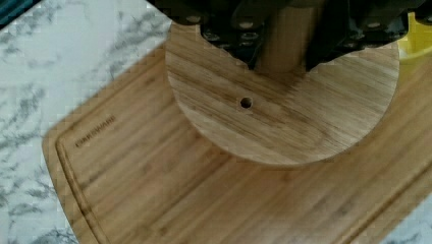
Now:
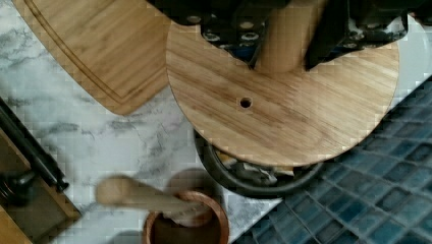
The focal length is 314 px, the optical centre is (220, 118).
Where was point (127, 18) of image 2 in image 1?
[215, 218]
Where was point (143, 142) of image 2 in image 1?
out of view
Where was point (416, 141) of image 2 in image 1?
out of view
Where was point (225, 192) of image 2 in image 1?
out of view
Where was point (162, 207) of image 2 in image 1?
out of view
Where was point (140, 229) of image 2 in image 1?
out of view
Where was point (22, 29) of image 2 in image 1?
[68, 234]
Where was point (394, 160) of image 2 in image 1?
out of view
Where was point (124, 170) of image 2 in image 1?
out of view
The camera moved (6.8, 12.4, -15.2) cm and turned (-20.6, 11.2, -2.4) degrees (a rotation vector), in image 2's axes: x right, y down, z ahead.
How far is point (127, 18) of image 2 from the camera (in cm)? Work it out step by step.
Same point in image 1: (215, 218)
Lens distortion: small
Corrected for the turn = (215, 218) rotated by (20.6, -11.2, 2.4) degrees = (152, 101)
Disparity in y = 101 - 18 = 83 px
Pixels from centre = 101 - 118 = -17 px
Depth = (focal length × move down - pixels from centre × move ahead) / disparity = (314 × 12.4 - (-17) × (-15.2)) / 83 = (3893.6 - 258.4) / 83 = 3635.2 / 83 = 43.8 cm
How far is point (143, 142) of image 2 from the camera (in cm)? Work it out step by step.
Same point in image 1: out of view, so can't triangulate
Estimated depth ≈ 46.6 cm
